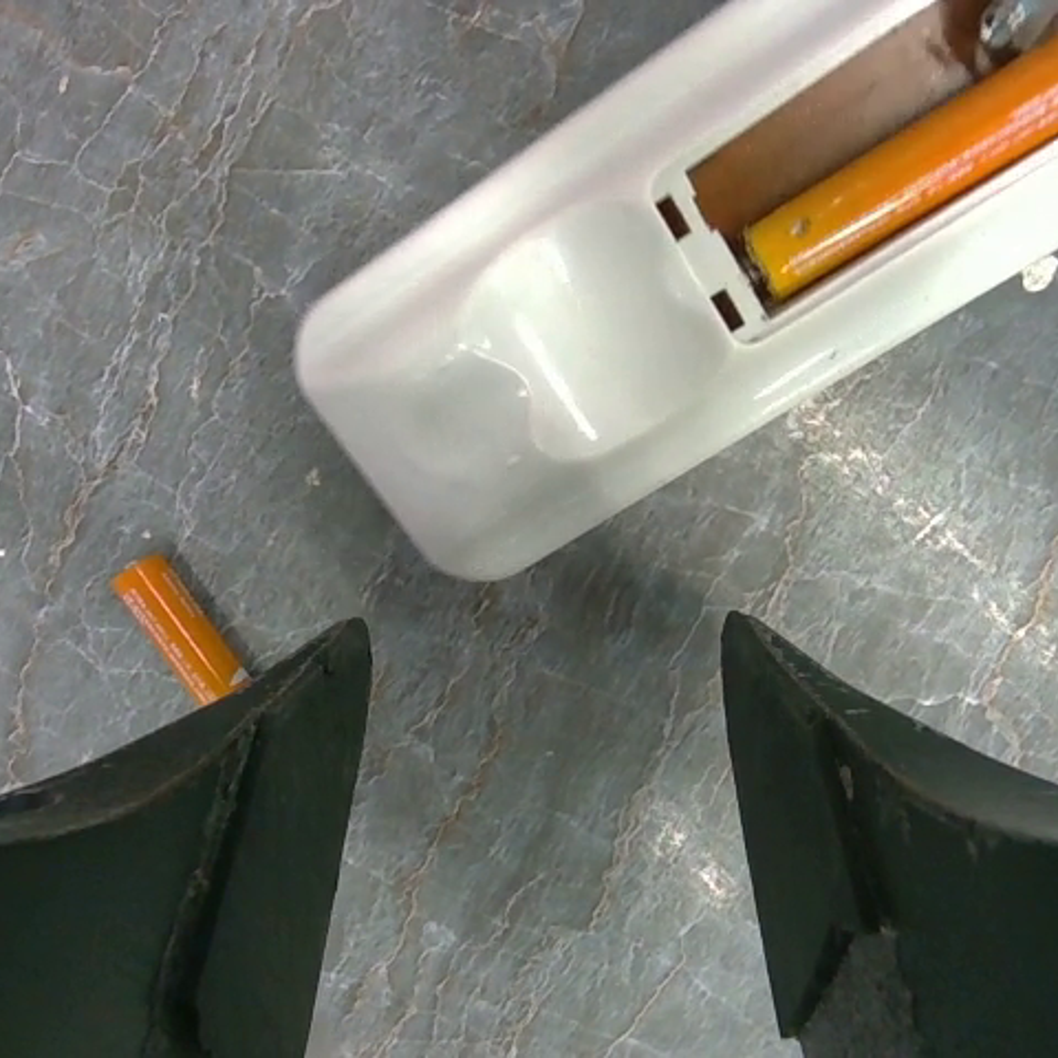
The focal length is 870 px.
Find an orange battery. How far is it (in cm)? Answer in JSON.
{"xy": [1043, 89], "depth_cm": 11.9}
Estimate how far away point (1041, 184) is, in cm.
12.7
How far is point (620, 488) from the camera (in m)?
0.139
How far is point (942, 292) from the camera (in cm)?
13.2
